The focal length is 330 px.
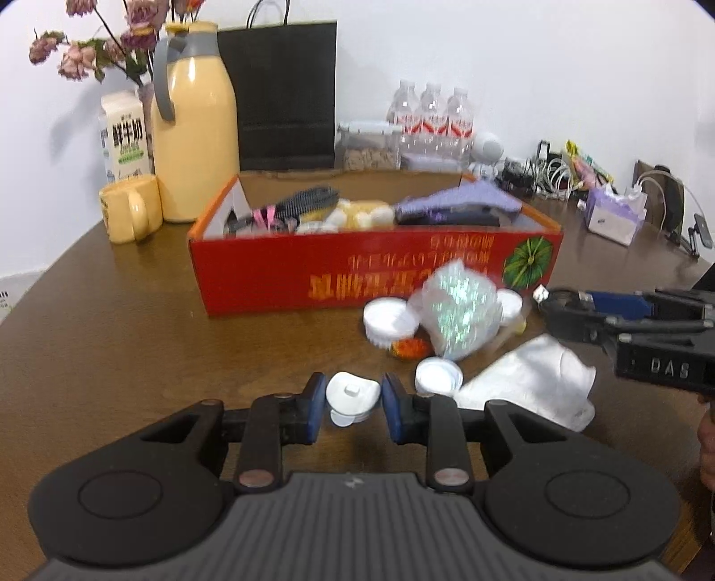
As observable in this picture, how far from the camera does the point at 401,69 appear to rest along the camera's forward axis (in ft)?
1.965

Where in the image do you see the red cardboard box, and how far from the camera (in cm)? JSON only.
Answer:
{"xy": [340, 268], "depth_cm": 25.0}

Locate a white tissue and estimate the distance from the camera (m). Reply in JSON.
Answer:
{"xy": [532, 385], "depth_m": 0.193}

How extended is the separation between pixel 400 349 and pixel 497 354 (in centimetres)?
7.6

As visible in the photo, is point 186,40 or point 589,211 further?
point 589,211

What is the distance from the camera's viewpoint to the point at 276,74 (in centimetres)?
48.1

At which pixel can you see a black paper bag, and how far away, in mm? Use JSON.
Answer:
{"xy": [286, 90], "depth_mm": 499}

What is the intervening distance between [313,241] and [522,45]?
82.2cm

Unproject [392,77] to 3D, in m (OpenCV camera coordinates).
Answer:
(0.078, -0.478, 0.607)

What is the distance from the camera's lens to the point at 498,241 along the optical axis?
0.261 meters

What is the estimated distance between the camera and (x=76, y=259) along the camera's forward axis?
0.352m

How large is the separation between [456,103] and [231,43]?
49.2 cm

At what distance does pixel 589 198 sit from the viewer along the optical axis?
54.6 cm

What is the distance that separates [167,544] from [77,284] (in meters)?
0.409

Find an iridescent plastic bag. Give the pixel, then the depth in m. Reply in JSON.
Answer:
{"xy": [460, 309], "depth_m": 0.200}

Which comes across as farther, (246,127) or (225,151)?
(246,127)

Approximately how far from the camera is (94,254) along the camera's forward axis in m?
0.364

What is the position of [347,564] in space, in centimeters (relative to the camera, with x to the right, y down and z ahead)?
(-0.1, 4.0, 3.8)

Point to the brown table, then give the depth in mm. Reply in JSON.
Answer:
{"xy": [134, 335], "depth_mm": 233}

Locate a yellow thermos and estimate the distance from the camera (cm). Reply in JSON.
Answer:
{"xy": [197, 130], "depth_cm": 38.9}

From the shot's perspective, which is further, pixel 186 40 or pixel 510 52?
pixel 510 52

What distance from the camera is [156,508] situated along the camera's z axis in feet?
0.143

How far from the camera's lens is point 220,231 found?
28.7 centimetres
